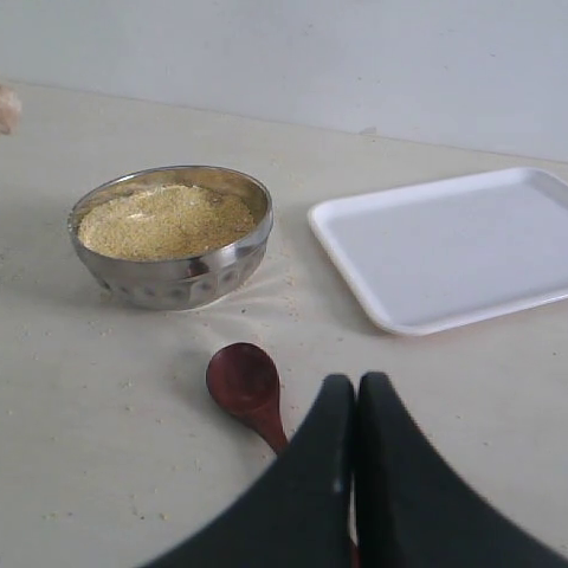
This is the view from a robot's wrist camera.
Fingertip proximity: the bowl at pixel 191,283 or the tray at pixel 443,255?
bowl
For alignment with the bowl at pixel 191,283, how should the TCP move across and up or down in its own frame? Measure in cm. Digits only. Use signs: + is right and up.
[-10.5, -7.3]
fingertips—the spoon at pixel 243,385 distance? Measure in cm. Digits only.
25.0
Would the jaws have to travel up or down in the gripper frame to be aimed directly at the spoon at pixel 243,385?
down
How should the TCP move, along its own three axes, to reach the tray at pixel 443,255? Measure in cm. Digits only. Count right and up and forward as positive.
[7.3, -9.4, 35.3]
